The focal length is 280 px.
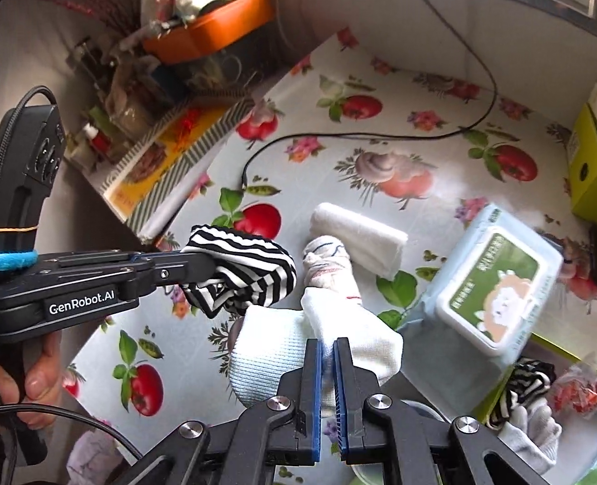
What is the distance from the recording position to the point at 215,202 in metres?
0.391

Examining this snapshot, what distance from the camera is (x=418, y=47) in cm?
37.1

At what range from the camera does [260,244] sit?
20.2 cm

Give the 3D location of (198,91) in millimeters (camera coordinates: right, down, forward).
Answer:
(-247, -370, 580)

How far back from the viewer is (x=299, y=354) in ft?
0.398

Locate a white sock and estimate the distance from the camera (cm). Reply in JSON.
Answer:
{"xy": [278, 344], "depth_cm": 12.8}

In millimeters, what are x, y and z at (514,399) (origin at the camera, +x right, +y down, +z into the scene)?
(171, 122, 148)

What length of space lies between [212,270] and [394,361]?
0.128 metres

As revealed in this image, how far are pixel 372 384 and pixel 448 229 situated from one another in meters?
0.233

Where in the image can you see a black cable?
(369, 134)

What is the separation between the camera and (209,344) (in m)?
0.287

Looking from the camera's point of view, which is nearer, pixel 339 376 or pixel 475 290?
pixel 339 376

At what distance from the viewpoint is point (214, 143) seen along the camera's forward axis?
0.479 metres

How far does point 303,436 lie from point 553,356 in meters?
0.234

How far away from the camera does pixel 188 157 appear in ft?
1.474

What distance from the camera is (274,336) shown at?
0.432ft

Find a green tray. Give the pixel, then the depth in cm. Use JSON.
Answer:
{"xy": [501, 388], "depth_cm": 15.4}

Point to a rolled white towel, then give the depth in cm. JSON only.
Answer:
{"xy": [361, 237], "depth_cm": 25.9}

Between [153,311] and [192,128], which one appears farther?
[192,128]

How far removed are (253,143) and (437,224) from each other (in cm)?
29.0

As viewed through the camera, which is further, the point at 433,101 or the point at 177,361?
the point at 433,101
